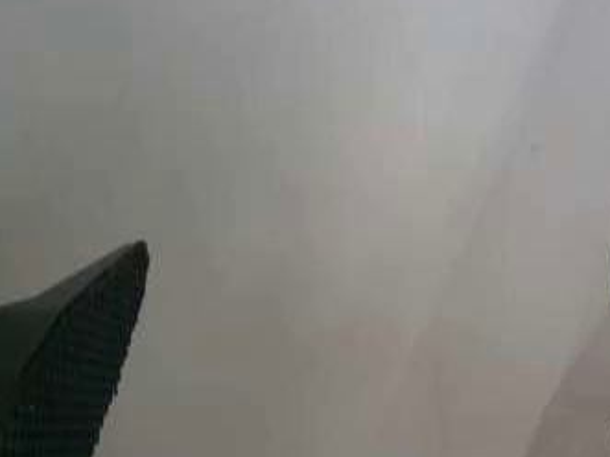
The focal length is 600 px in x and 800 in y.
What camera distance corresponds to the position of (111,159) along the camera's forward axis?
472mm

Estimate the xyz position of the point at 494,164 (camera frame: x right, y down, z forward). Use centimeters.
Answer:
(15.6, -3.9, 48.9)

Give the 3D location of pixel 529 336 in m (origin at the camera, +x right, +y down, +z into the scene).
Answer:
(0.201, 0.073, 0.525)

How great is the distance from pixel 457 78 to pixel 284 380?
0.784 ft

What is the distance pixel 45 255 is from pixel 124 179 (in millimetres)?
81

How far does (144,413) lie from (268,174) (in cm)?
19.2

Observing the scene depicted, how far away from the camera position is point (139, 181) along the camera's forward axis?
0.476 metres

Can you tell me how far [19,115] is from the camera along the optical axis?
0.461 meters

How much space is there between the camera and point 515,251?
506 mm

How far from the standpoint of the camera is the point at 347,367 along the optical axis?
52.2 centimetres

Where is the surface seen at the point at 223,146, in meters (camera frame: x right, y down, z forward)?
(-0.063, -0.047, 0.474)

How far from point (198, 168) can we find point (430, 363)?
237 mm

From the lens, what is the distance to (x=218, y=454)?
53.4cm

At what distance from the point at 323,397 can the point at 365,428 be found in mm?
46

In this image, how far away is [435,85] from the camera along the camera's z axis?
1.547 ft

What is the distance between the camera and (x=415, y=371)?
0.526 metres

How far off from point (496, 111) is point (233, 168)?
21.4 centimetres

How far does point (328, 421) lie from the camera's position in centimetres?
53.3
